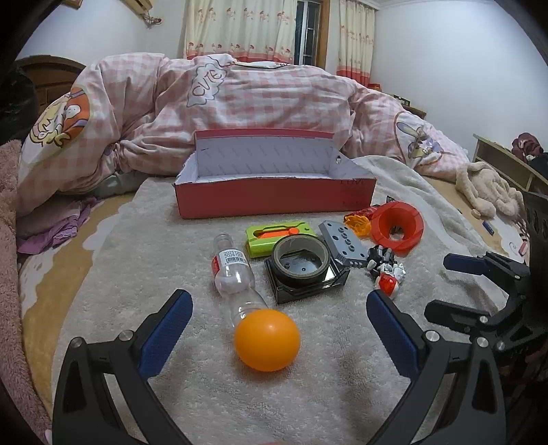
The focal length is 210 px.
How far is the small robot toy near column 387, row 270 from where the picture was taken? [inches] Looks like 6.6 in.
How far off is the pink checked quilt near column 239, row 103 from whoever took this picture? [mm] It's about 351 mm away.
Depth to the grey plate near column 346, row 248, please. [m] Estimated at 0.201 m.
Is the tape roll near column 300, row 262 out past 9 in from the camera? No.
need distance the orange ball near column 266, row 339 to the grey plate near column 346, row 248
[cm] Around 13.1 cm, point to point.
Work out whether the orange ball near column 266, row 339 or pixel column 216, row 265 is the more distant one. Pixel column 216, row 265 is more distant.
